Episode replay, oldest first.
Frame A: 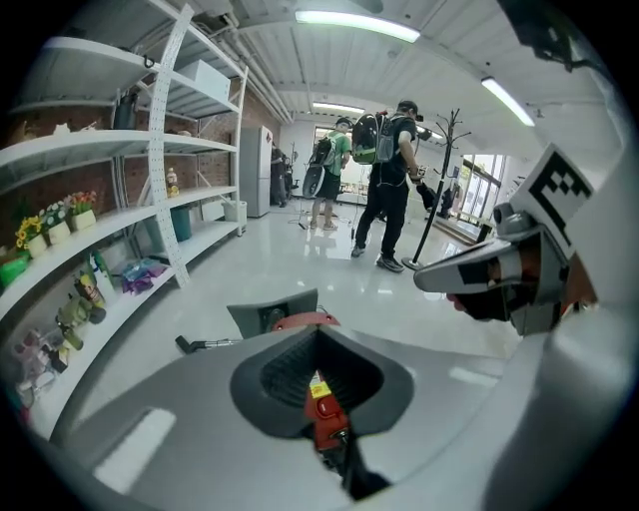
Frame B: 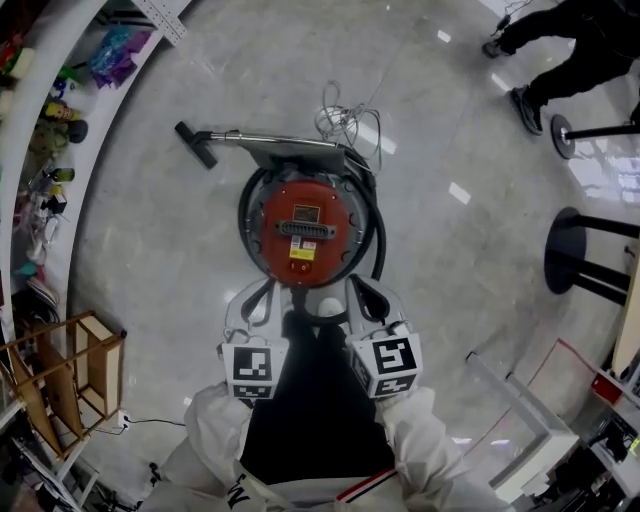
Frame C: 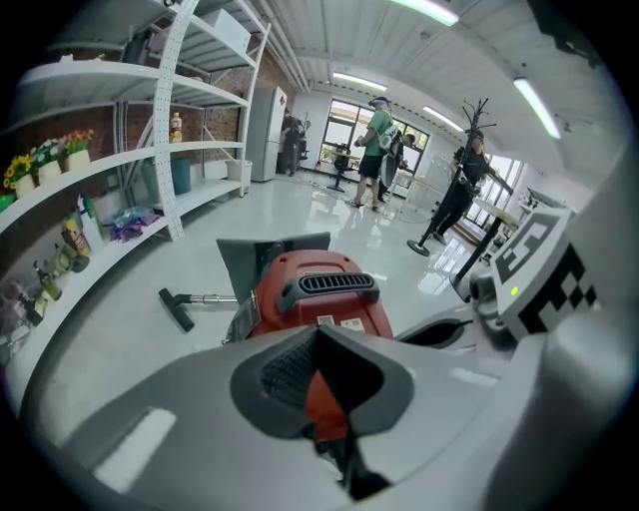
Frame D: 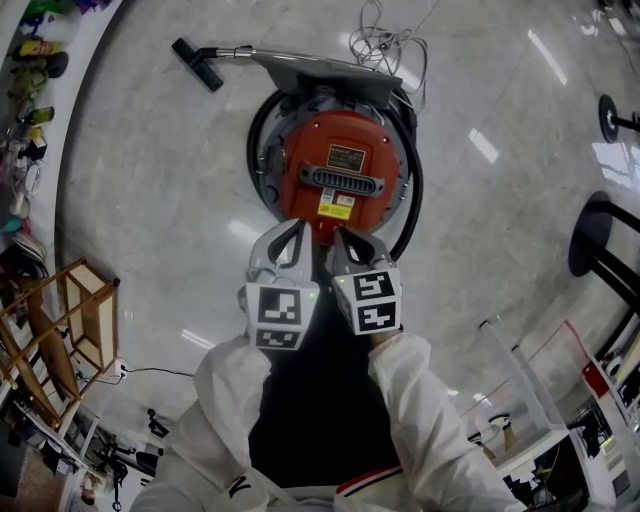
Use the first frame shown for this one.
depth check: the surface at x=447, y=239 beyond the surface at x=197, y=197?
yes
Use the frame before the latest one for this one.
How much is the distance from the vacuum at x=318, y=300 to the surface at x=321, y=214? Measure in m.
about 1.50 meters
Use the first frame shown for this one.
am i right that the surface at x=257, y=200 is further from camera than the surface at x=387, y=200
yes
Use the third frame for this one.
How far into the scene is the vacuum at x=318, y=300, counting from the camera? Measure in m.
about 0.18 meters
